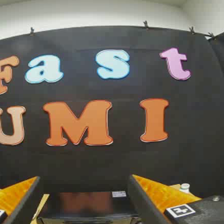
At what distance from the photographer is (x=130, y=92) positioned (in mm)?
998

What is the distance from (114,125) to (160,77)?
1.514 ft

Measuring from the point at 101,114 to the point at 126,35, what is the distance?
0.65 meters

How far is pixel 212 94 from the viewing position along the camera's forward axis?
106.7cm

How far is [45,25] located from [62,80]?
0.74 m

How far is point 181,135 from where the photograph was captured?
1012mm

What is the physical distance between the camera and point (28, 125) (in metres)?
0.92

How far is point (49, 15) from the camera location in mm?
1208

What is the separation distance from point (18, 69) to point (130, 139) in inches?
34.56

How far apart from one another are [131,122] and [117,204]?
537 millimetres

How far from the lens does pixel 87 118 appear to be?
960mm

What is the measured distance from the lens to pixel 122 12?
1.31 meters

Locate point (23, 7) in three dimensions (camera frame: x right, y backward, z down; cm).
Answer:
(-80.9, -117.9, -122.7)

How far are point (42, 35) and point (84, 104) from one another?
647 millimetres

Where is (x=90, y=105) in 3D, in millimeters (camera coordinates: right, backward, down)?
(-121, -966, -45)

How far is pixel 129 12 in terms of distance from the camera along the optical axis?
1323 mm

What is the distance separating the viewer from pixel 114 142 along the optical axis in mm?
968

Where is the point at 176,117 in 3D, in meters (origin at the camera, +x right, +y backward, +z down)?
(0.419, -1.018, 0.032)
